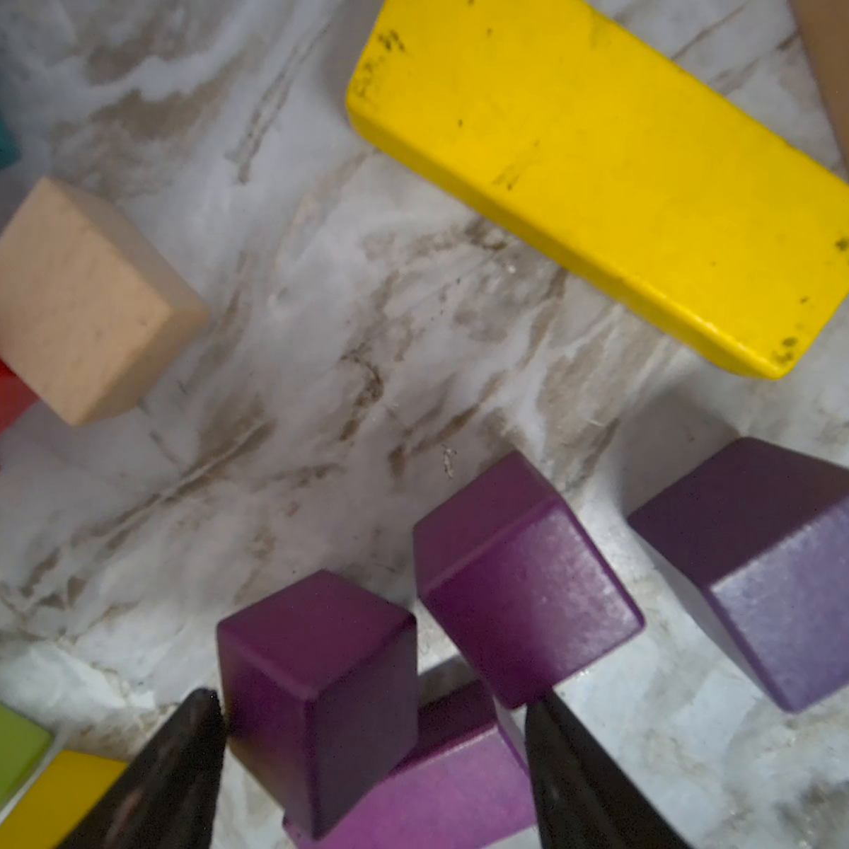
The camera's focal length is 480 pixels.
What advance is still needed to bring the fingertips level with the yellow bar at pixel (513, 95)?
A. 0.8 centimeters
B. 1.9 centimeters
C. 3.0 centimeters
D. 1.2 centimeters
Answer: C
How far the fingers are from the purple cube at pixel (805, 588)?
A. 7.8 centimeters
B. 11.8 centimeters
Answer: A
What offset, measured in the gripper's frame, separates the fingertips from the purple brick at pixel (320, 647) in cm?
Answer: 1.0 centimeters left, 1.9 centimeters up, 0.2 centimeters back
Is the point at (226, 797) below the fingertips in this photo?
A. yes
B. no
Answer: A
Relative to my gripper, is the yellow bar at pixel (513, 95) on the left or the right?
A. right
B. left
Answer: A
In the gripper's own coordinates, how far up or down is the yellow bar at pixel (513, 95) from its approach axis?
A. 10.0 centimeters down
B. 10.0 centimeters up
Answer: B
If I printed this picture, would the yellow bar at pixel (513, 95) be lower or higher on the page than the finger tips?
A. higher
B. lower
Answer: A
